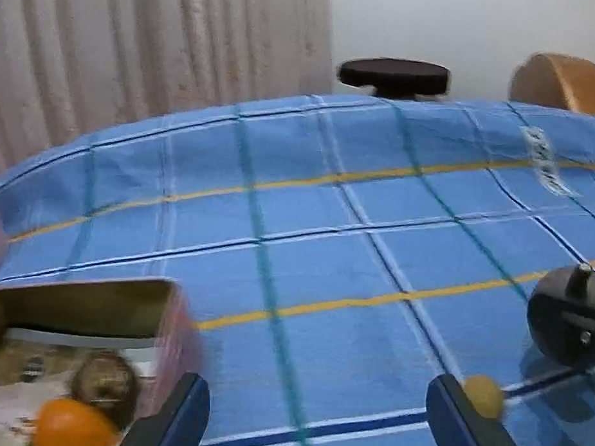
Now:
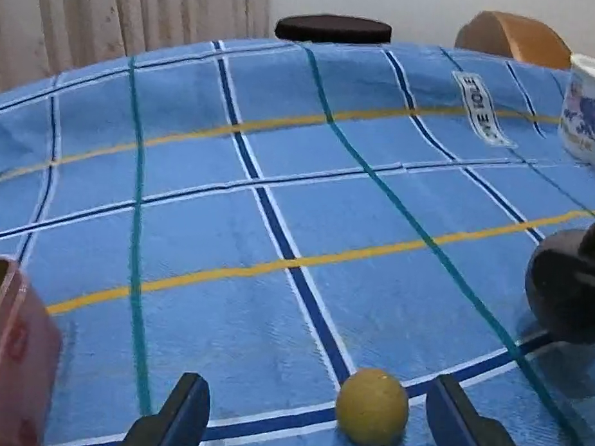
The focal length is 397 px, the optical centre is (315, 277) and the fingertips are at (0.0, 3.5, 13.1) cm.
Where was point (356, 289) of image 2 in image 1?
[457, 317]
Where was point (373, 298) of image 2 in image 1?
[472, 325]
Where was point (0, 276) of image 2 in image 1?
[162, 294]
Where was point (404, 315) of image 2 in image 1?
[495, 338]
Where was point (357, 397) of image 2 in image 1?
[468, 398]
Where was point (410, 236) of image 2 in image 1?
[494, 275]
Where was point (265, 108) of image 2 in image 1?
[363, 160]
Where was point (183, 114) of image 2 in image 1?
[287, 162]
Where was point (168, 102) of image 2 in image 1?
[274, 150]
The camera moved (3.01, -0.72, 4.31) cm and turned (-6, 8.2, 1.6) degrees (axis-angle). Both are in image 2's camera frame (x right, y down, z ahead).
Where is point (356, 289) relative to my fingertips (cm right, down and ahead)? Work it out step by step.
In image 1: (457, 317)
Lens distortion: too large to triangulate
Depth ~ 18.4 cm
Right of the camera = (x - centre x) * depth / focal length = (356 - 315) * 18.4 / 397 = 1.9 cm
Down from the camera = (y - centre y) * depth / focal length = (289 - 277) * 18.4 / 397 = 0.6 cm
From the fingertips = (right, down, depth) - fingertips = (1.9, 0.6, 18.4) - (0.0, 3.5, 13.1) = (1.9, -2.9, 5.3) cm
If I closed now, would that point be between the fingertips? no
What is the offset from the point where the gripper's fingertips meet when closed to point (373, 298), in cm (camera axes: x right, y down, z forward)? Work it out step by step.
In image 1: (472, 325)
Lens distortion: too large to triangulate
Depth ~ 18.1 cm
Right of the camera = (x - centre x) * depth / focal length = (373 - 315) * 18.1 / 397 = 2.6 cm
Down from the camera = (y - centre y) * depth / focal length = (298 - 277) * 18.1 / 397 = 1.0 cm
From the fingertips = (right, down, depth) - fingertips = (2.6, 1.0, 18.1) - (0.0, 3.5, 13.1) = (2.6, -2.5, 5.0) cm
If I closed now, would that point be between the fingertips? no
